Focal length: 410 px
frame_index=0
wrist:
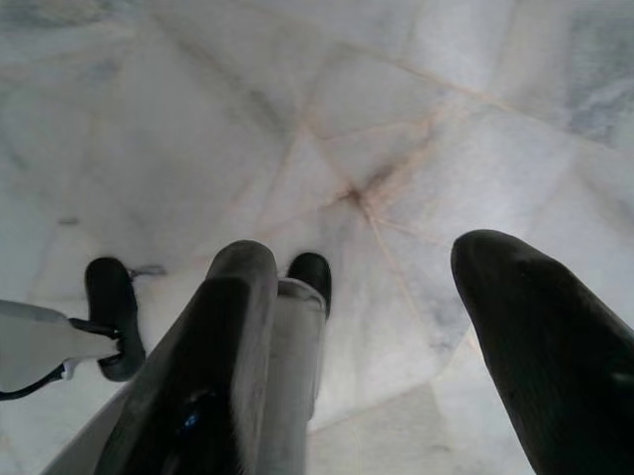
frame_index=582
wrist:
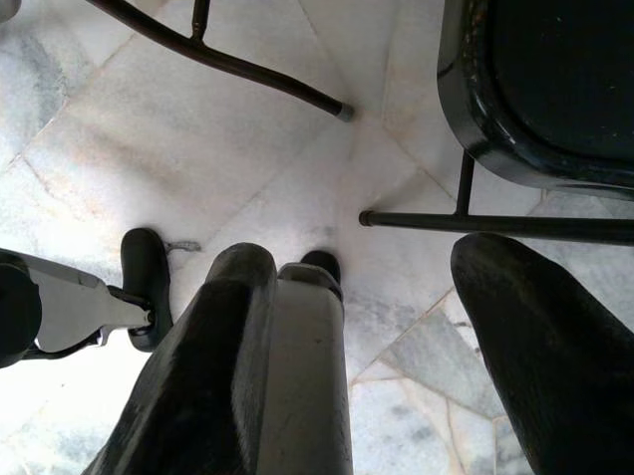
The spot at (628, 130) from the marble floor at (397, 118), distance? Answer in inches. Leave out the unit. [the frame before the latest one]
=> 14.3
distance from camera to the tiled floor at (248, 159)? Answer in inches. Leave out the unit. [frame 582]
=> 25.0
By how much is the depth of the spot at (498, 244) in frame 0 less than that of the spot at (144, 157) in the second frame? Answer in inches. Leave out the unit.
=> 21.7
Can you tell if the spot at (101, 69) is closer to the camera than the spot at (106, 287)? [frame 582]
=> No
